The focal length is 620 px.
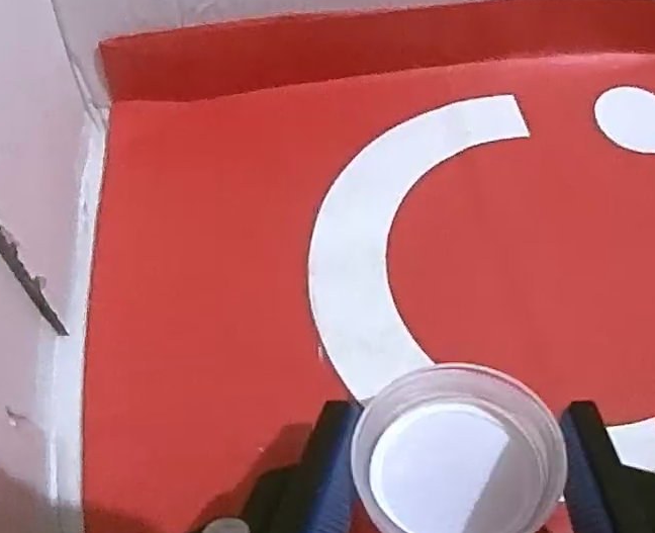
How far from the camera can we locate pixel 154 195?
181 mm

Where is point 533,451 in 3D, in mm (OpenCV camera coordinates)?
(40, 37, 115)

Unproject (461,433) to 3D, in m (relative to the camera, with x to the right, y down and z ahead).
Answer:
(0.026, 0.034, 0.120)

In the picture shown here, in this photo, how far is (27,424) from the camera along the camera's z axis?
0.127 m

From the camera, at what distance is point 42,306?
14.9 centimetres

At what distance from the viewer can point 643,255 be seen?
0.525 ft

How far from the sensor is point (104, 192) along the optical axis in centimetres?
18.3

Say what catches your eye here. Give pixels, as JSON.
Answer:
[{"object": "small clear plastic cup", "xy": [456, 476]}]

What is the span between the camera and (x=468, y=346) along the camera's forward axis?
0.147 meters

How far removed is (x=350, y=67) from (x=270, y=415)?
12.0 cm

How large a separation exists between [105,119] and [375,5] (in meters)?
0.097

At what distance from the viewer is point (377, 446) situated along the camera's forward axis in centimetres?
11.9

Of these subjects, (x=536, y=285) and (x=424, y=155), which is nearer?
(x=536, y=285)

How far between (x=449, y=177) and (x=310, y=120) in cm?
4.9

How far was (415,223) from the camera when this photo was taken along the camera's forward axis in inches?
6.71

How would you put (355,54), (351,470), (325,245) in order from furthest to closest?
1. (355,54)
2. (325,245)
3. (351,470)

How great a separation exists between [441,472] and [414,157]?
0.101m

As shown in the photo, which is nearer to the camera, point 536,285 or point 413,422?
point 413,422
